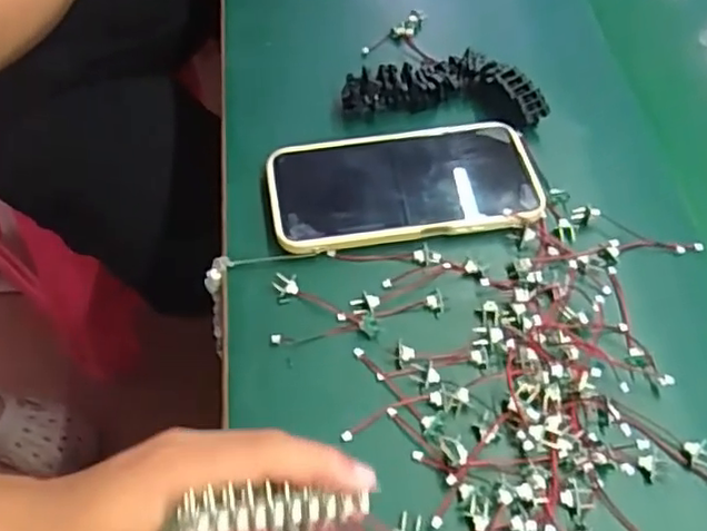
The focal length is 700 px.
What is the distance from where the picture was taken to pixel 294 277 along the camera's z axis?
426 millimetres

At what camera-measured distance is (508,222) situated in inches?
17.59

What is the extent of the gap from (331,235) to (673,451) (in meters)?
0.21

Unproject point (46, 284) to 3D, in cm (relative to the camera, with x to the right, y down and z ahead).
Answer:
(-53.5, 3.4, 117.0)

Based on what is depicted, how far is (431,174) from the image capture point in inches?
18.19

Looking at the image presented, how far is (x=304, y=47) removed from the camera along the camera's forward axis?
0.56 meters

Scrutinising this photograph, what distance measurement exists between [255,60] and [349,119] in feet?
0.41

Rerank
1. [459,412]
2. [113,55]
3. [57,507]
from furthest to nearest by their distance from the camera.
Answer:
1. [113,55]
2. [459,412]
3. [57,507]

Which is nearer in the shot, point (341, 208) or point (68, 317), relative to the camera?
point (341, 208)

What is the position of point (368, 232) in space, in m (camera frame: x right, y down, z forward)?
(0.009, -0.021, 0.437)

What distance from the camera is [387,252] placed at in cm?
44.4

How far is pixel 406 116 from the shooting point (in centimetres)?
49.3

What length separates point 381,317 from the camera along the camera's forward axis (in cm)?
41.8

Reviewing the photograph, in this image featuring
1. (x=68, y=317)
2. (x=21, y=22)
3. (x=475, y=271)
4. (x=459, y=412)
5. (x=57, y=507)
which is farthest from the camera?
(x=68, y=317)

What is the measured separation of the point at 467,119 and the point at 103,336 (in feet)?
2.99

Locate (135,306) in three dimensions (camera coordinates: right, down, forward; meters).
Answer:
(-0.380, 0.072, 1.189)

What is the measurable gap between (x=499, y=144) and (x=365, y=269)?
0.13 meters

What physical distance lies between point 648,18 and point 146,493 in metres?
0.84

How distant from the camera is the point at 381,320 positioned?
0.42 m

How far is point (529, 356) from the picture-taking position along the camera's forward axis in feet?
1.32

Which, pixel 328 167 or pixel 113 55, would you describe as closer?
pixel 328 167

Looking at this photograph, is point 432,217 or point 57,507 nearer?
point 57,507

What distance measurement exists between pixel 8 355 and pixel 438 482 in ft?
3.48
